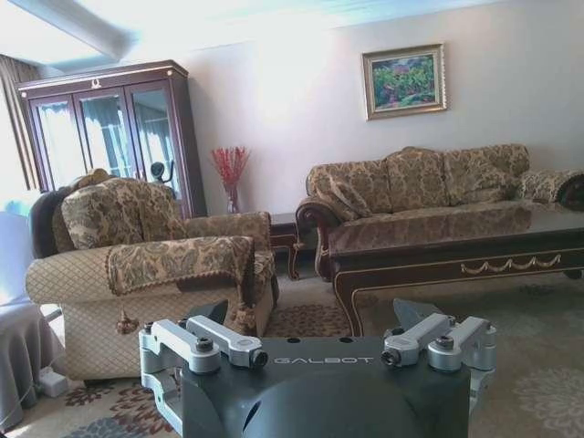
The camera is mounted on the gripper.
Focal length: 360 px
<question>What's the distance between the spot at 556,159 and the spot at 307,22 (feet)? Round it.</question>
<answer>9 feet</answer>
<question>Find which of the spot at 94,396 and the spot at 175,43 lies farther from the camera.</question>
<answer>the spot at 175,43</answer>
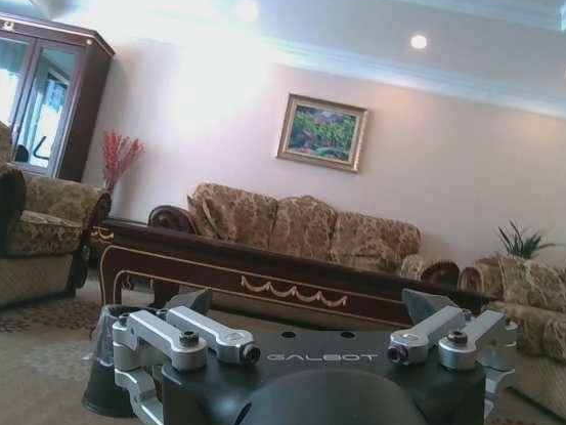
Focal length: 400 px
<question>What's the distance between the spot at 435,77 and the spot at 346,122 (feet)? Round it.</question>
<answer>3 feet</answer>
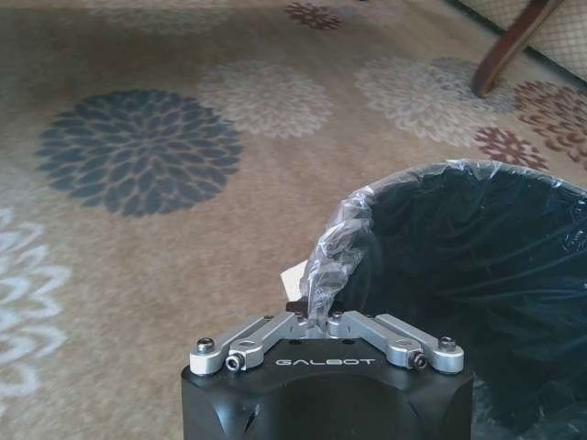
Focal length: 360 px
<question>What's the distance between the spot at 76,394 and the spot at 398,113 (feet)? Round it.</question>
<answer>3 feet</answer>
